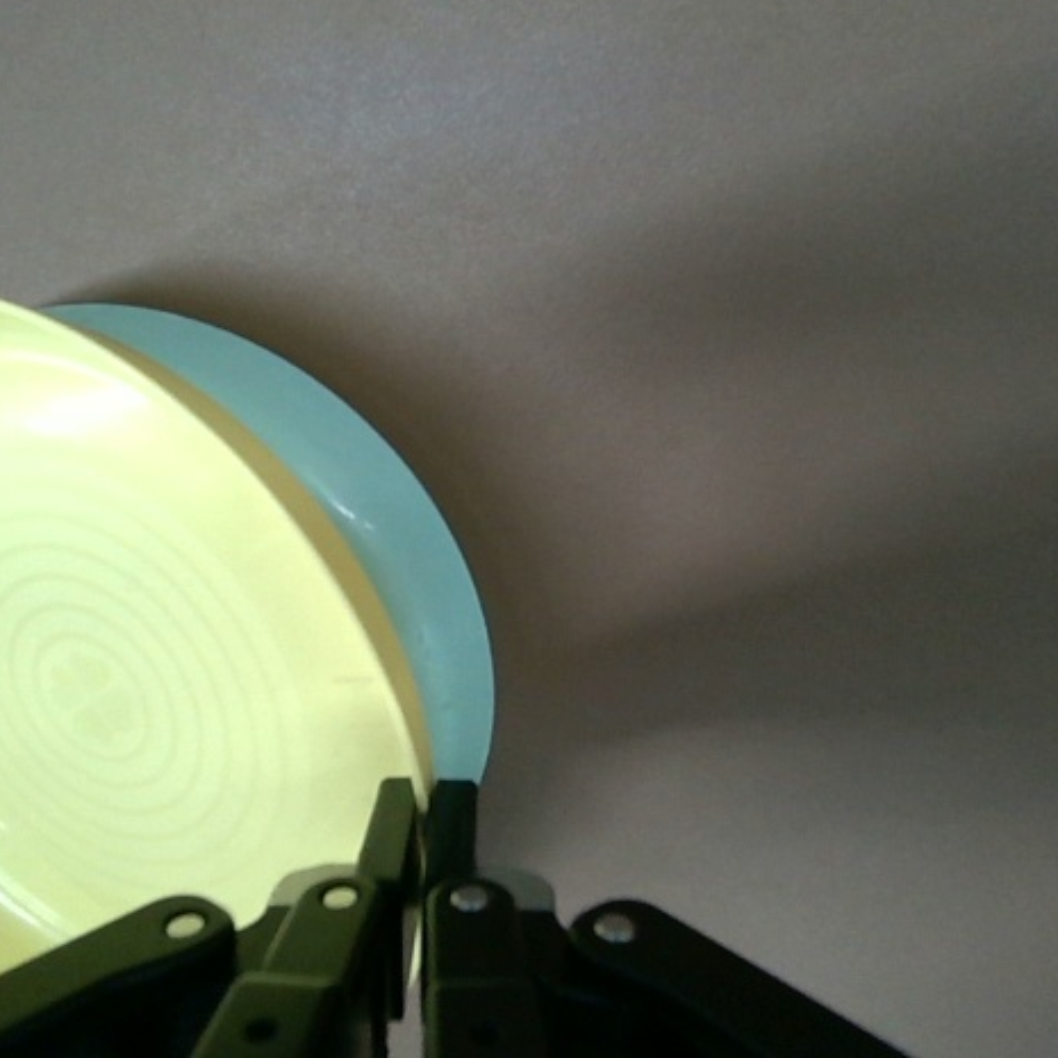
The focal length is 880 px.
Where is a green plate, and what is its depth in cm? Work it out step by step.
Location: (422, 558)
Edges: (164, 312), (495, 709)
Size in the image = √((495 − 164)² + (709 − 312)²) = 517 px
True size ≈ 11.9 cm
Distance = focal length × true size ÷ size in the image = 880 × 11.9 ÷ 517 = 20.3 cm
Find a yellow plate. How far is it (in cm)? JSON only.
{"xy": [55, 647], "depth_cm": 18.7}
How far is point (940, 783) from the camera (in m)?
0.201
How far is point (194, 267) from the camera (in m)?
0.198
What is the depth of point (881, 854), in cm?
21.0
